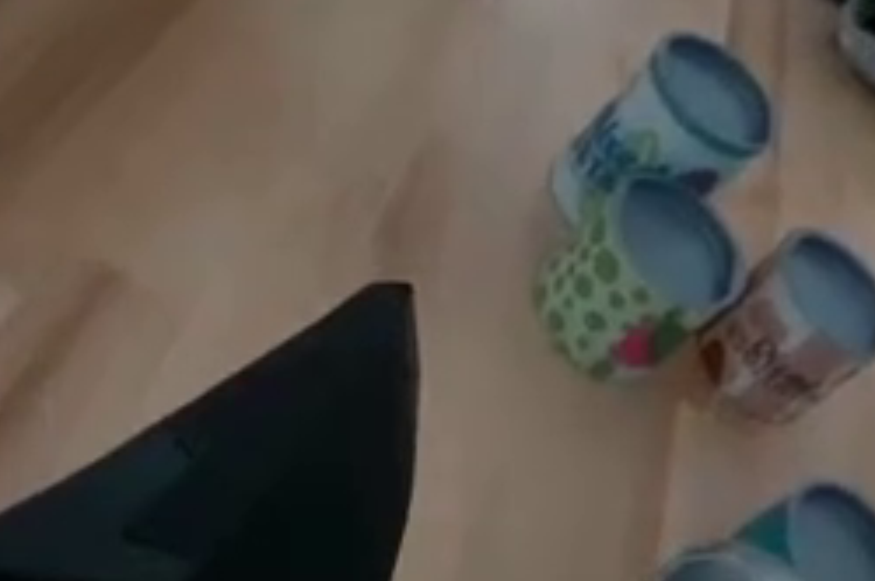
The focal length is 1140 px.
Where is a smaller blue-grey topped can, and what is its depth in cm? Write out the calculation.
Position in the image: (684, 127)
Edges: (614, 103), (706, 195)
Apparent span = √((706 - 614)² + (195 - 103)²) = 130 px
True span ≈ 5.4 cm
Distance = focal length × true span / apparent span = 1140 × 5.4 / 130 = 47.4 cm
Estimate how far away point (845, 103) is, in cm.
72.6
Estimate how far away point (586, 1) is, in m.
0.63
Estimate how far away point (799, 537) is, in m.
0.42
